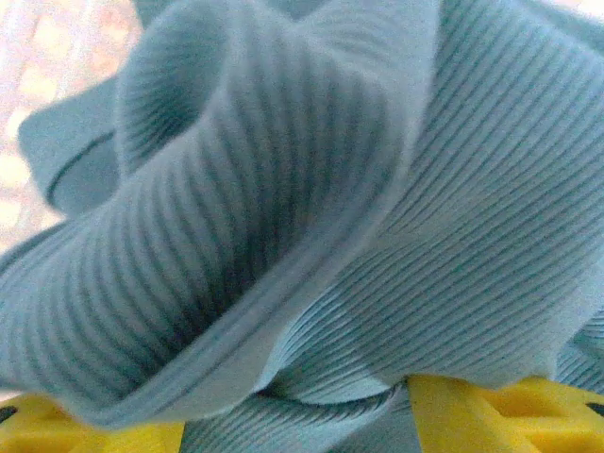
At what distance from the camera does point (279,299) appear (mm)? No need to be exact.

53

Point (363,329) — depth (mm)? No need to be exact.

72

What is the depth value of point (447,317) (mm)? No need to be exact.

67

